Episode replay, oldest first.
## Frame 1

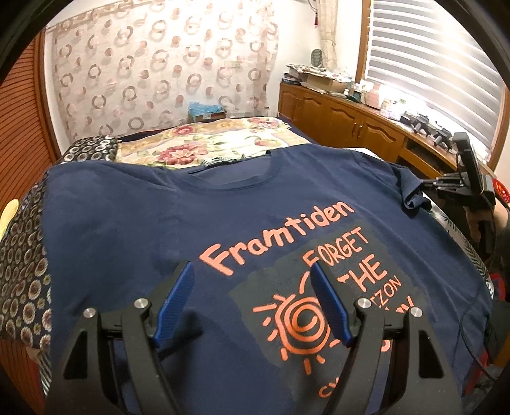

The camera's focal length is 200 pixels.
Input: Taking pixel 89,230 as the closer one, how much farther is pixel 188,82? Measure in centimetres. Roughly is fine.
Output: 138 cm
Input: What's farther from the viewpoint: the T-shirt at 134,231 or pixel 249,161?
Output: pixel 249,161
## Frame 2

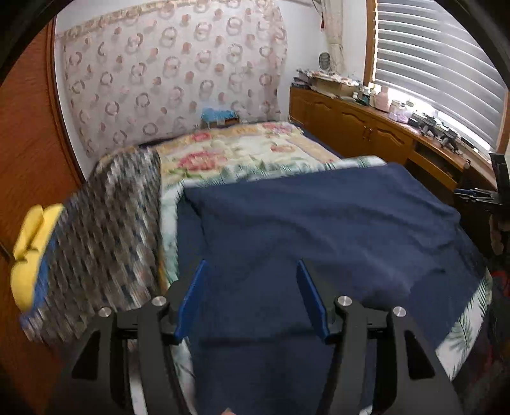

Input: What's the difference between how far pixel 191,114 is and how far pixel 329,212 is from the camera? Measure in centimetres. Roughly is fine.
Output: 143 cm
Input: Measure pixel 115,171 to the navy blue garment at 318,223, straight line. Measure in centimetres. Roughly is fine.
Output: 32 cm
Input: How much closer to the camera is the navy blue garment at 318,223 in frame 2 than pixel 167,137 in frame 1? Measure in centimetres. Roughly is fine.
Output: 78 cm
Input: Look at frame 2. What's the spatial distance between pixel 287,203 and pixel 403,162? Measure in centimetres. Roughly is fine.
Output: 129 cm
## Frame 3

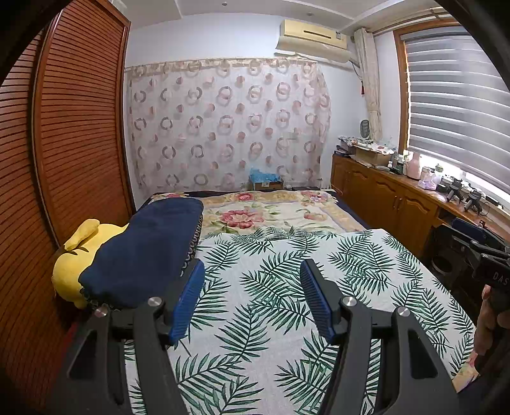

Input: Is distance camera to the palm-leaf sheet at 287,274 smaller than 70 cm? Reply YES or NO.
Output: YES
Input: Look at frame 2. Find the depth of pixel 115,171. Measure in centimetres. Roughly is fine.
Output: 24 cm
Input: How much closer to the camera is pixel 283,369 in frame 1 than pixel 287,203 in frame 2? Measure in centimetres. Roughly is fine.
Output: 20 cm
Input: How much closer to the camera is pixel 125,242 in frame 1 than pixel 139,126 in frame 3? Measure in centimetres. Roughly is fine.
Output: 157 cm
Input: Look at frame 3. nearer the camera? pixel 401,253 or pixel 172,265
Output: pixel 172,265
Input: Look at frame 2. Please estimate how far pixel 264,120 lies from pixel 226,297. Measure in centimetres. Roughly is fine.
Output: 217 cm
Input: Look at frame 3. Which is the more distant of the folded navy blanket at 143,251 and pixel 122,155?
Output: pixel 122,155
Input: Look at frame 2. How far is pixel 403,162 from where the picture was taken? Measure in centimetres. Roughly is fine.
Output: 104 cm
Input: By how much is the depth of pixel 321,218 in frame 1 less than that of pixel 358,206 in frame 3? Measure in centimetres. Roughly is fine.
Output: 163 cm
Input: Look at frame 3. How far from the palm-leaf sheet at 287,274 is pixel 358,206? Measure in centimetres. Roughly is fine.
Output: 181 cm
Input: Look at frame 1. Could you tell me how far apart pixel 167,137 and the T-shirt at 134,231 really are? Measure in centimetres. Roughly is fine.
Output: 109 cm
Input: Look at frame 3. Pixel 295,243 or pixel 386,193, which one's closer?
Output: pixel 295,243
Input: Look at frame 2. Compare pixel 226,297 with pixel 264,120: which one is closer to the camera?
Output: pixel 226,297
